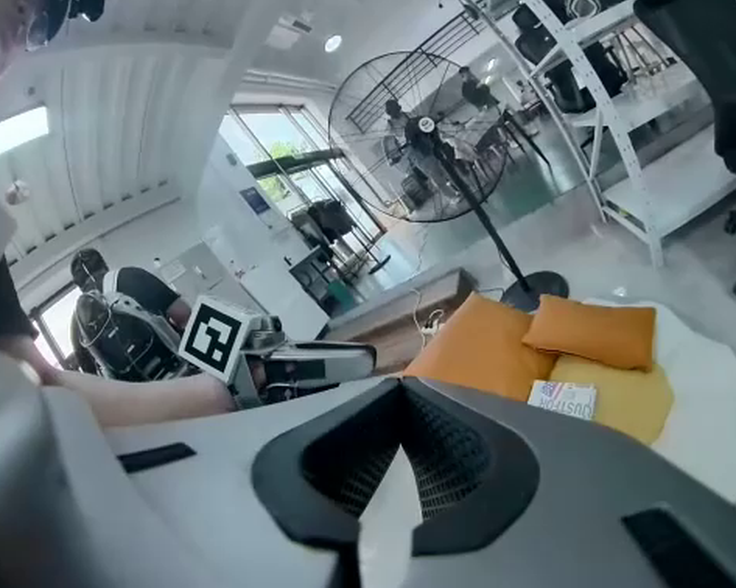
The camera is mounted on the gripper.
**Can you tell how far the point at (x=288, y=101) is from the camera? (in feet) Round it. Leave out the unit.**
16

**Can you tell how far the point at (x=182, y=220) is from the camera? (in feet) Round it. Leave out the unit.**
8

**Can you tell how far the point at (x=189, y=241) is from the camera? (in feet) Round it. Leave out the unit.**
8

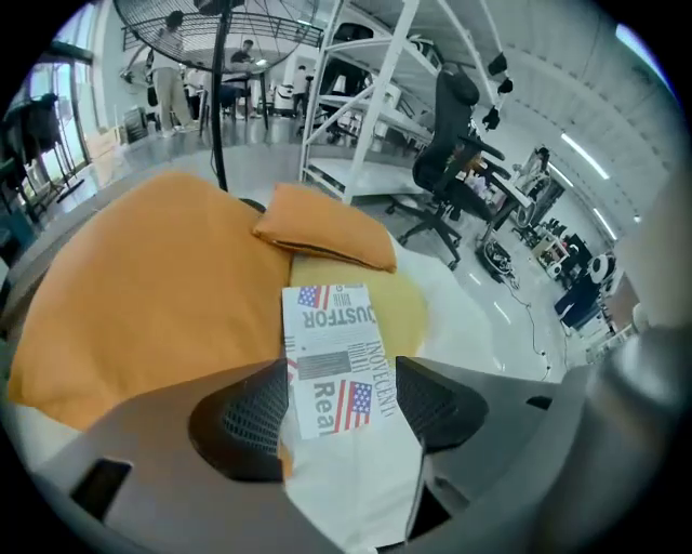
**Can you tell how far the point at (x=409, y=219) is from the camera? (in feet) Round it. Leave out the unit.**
4

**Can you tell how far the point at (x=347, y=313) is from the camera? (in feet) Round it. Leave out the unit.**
1

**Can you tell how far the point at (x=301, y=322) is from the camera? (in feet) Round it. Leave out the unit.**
1

